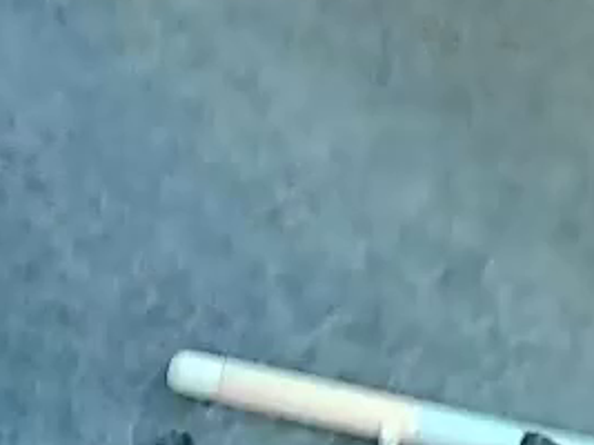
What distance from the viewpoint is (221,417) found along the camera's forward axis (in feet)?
0.926

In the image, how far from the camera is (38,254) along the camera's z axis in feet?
0.995

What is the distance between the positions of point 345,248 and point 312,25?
100mm

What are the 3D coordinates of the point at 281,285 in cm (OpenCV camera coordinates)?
(-0.5, 2.0, 31.1)

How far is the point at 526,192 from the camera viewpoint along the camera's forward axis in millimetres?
348

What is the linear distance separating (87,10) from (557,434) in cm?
21.8

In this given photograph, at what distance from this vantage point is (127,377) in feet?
0.935

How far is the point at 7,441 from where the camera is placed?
0.268 metres

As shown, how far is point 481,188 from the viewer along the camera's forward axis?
0.346 m

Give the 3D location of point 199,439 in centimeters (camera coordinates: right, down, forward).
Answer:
(-2.7, 6.1, 27.8)

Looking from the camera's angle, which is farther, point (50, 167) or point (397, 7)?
point (397, 7)

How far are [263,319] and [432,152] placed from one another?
92 millimetres

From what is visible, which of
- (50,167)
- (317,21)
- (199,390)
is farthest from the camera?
(317,21)

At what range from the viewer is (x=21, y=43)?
351mm

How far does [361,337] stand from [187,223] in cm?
6.6

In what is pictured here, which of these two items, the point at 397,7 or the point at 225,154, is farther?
the point at 397,7

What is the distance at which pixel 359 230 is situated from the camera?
0.327 m

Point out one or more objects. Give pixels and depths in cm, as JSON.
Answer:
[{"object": "pale blue cap", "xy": [410, 421], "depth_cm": 28.2}]
